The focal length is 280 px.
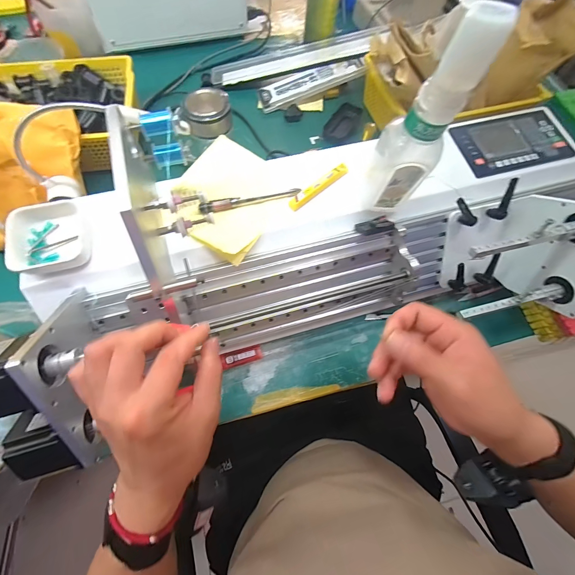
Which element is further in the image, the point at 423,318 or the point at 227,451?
the point at 227,451

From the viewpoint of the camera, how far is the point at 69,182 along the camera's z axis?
1.189 feet

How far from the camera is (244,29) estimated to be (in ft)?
2.373

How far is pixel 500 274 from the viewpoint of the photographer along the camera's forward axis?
454 mm

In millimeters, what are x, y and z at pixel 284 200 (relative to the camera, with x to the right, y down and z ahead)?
(-5, -115, 373)

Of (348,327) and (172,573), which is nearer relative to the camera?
(172,573)

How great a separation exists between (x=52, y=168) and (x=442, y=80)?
0.543m

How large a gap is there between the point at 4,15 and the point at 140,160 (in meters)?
0.926

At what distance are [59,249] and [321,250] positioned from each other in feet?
1.057

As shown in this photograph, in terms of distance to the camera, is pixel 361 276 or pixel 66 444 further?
pixel 361 276

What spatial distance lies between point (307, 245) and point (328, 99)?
0.473 meters

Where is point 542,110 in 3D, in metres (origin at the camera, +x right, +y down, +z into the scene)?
(0.397, -0.277, 0.458)

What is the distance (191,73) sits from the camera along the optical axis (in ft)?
2.181

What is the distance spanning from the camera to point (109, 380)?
204mm

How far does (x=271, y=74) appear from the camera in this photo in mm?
648

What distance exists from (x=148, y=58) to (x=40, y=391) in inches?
32.13

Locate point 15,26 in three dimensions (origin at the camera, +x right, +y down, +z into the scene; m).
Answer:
(-0.707, -0.679, 0.691)

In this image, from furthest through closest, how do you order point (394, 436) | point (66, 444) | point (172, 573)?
point (394, 436), point (172, 573), point (66, 444)

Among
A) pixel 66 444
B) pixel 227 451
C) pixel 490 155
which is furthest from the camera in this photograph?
pixel 227 451

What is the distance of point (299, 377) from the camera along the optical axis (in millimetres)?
434

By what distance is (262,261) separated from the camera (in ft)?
1.214

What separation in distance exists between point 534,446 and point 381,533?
15.2 centimetres

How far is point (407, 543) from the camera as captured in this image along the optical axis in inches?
9.94
